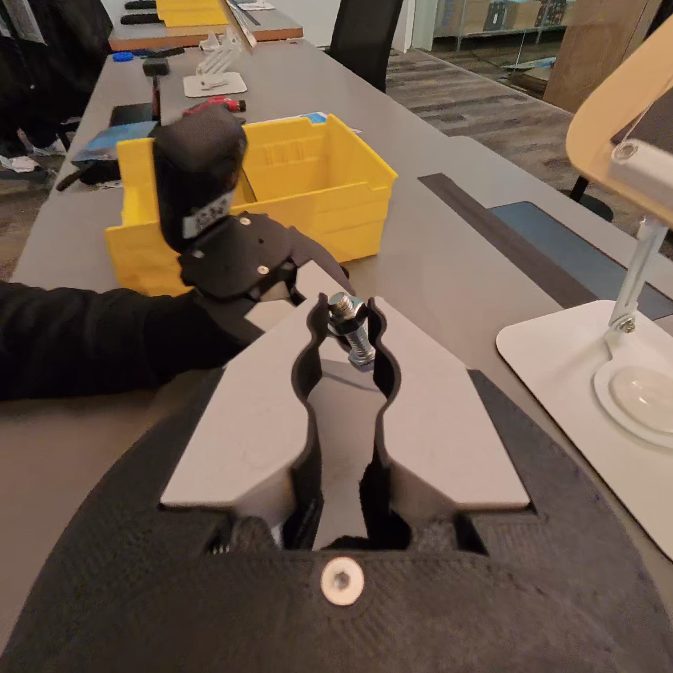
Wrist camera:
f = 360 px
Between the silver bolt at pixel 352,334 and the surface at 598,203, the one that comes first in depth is the silver bolt at pixel 352,334.
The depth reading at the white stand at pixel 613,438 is 27cm.
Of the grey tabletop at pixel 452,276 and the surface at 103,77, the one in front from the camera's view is the grey tabletop at pixel 452,276.
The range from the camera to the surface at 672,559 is 22cm.
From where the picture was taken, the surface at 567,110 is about 281cm away.
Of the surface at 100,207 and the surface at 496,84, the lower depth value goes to the surface at 100,207.
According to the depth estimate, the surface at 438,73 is 368cm from the camera.
